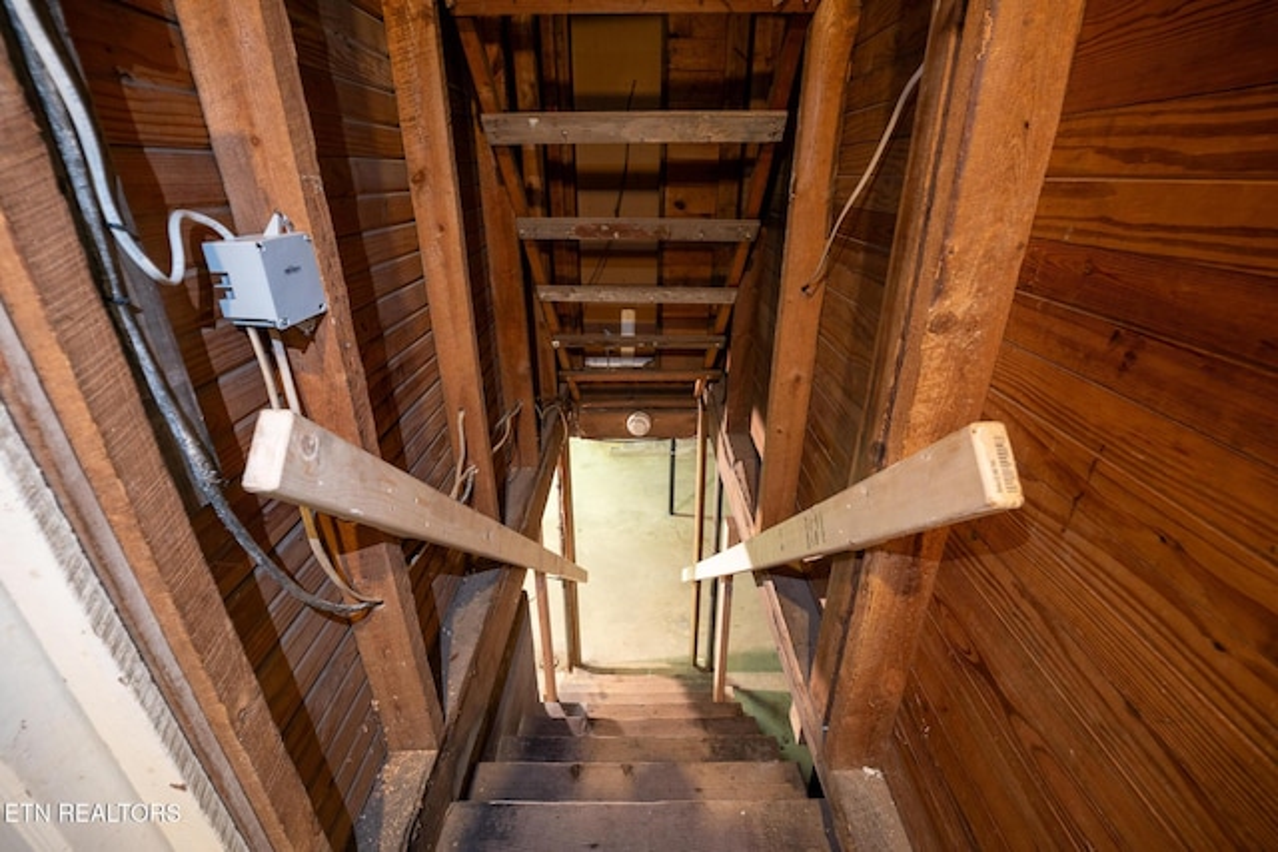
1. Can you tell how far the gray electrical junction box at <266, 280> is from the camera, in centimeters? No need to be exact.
67
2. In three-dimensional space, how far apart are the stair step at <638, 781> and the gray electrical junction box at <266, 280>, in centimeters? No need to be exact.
127
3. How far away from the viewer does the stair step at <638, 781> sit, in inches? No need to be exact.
56
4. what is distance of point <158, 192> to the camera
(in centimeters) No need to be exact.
67
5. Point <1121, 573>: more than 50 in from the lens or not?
No.
